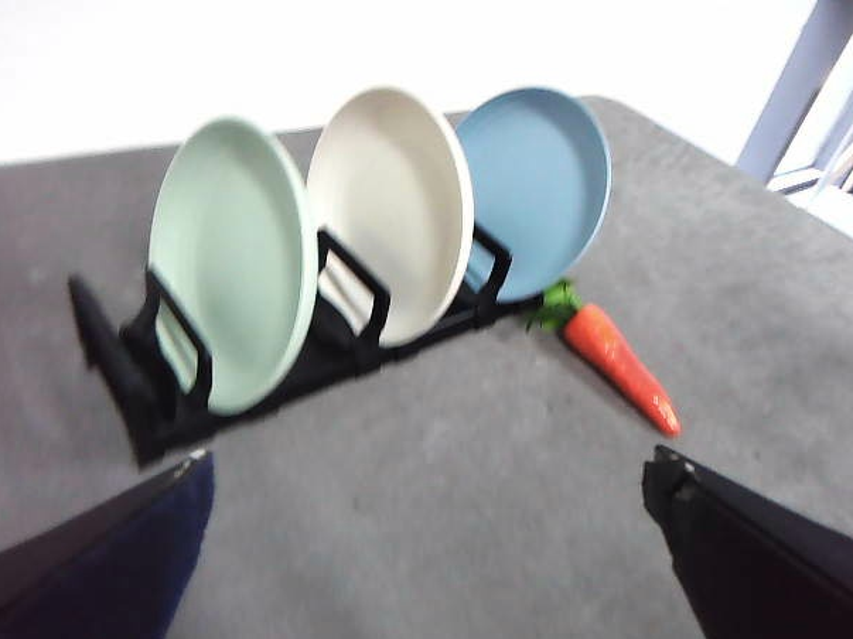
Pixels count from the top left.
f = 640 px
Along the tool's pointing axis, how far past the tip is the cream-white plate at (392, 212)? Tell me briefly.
Looks like 42.7 cm.
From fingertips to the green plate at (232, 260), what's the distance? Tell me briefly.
approx 39.1 cm
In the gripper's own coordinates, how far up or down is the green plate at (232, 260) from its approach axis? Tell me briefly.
You'd move 4.1 cm down.
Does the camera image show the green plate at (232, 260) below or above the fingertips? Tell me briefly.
The green plate at (232, 260) appears above the fingertips in the camera image.
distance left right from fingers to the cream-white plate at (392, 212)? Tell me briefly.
It's 3.4 cm left.
